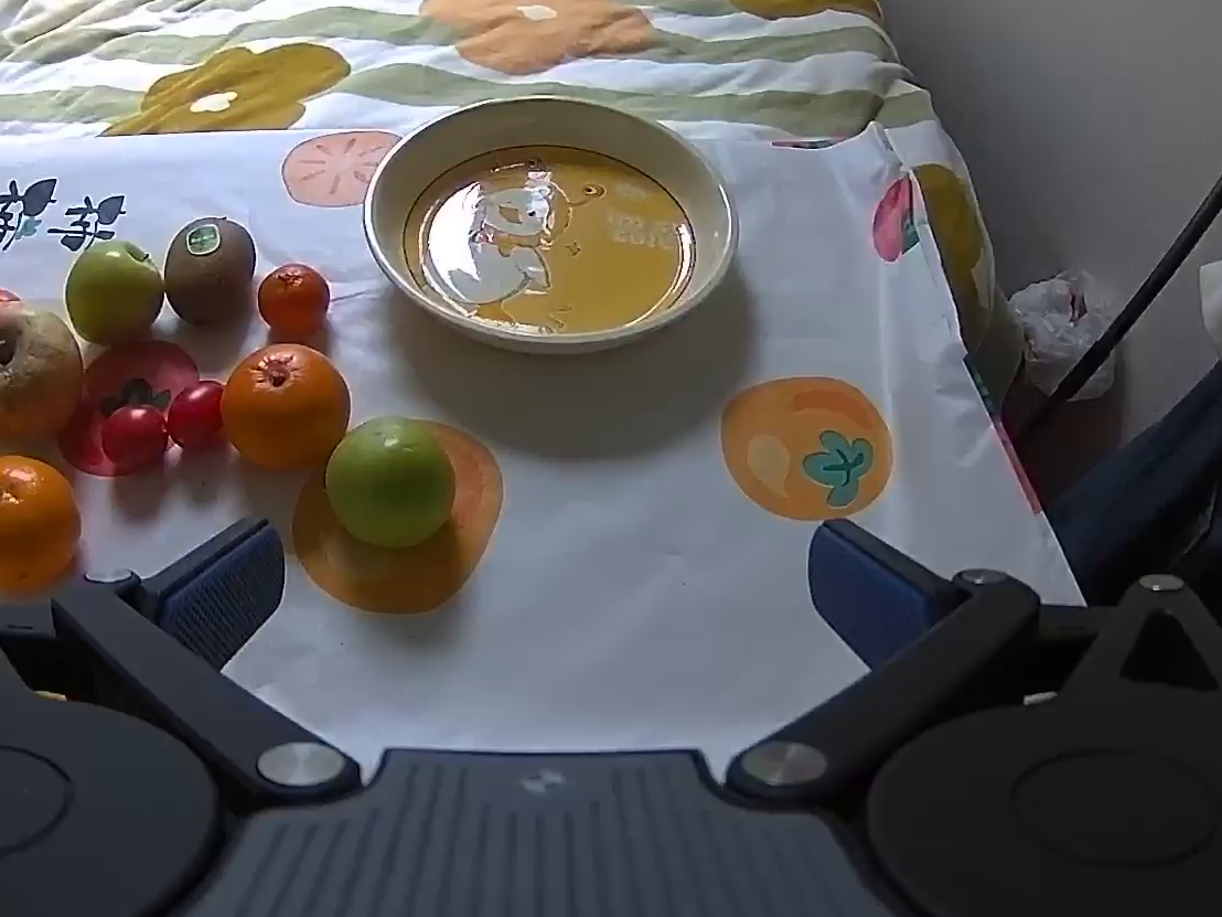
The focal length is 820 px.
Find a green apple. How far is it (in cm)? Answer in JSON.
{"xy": [390, 477], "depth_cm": 31.9}
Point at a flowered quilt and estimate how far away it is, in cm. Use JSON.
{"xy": [360, 3], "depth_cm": 98.7}
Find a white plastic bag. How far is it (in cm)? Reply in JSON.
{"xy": [1064, 312], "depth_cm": 80.9}
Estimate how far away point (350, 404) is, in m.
0.384
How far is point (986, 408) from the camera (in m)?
0.330
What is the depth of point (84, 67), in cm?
91.9
